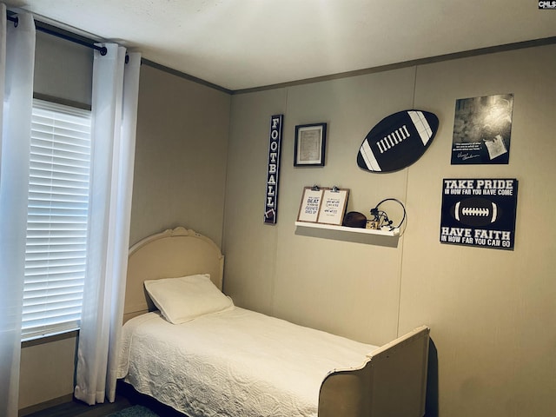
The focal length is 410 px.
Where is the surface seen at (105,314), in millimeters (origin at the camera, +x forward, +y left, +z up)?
(2754, 1158, -709)

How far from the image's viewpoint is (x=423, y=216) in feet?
8.87

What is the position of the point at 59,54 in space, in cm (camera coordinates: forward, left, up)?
(262, 139, 98)

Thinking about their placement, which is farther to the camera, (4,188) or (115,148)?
(115,148)

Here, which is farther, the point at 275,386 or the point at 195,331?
the point at 195,331

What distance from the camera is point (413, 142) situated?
2754 mm

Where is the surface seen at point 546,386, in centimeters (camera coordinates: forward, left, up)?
(226, -148, -98)

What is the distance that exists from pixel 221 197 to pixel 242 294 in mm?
897

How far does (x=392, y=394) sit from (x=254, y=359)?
30.8 inches

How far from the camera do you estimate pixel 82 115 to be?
2744mm

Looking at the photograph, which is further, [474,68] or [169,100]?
[169,100]

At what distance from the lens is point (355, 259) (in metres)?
2.99

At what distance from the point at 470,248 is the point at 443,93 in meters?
1.00

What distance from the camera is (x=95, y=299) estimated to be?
2707 mm

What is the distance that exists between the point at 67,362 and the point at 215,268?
4.51ft

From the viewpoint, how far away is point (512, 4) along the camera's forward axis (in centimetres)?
195

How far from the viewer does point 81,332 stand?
8.93ft

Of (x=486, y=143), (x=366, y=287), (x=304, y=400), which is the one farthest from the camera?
(x=366, y=287)

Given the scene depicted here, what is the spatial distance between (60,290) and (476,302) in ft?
8.64

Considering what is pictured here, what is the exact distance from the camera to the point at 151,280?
3.16m

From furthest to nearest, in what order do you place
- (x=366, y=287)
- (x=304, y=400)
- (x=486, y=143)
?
(x=366, y=287) > (x=486, y=143) > (x=304, y=400)

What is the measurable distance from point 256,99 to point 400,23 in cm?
165

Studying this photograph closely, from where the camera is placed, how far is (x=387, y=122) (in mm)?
2875
